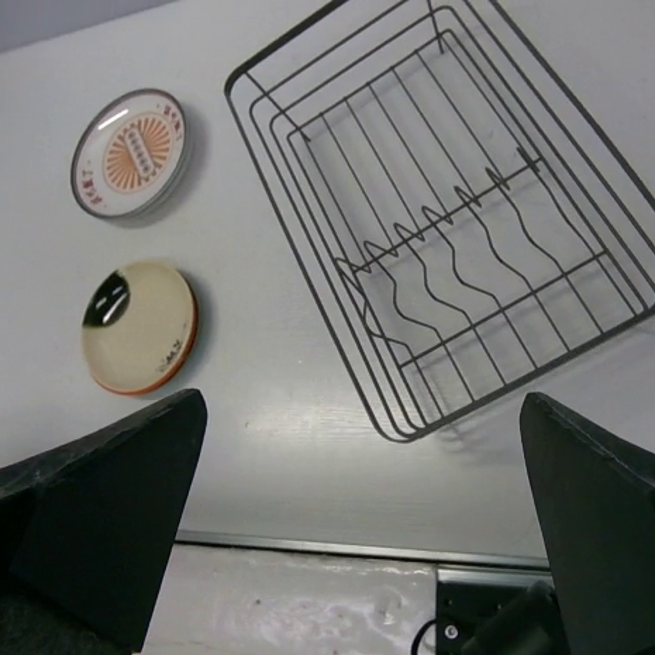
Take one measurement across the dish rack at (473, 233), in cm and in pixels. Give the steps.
Real span ≈ 31.9 cm
Opposite edges: (299, 263), (584, 109)
Span in pixels = sqrt((584 - 299)^2 + (263 - 109)^2) = 324 px
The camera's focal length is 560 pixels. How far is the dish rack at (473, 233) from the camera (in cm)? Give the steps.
Distance from the camera = focal length * real span / span in pixels = 560 * 31.9 / 324 = 55.1 cm
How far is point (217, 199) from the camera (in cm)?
64.8
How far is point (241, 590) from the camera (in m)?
0.517
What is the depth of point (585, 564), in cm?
10.2
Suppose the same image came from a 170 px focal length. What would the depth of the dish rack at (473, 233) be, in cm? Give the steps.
Distance from the camera = focal length * real span / span in pixels = 170 * 31.9 / 324 = 16.7 cm
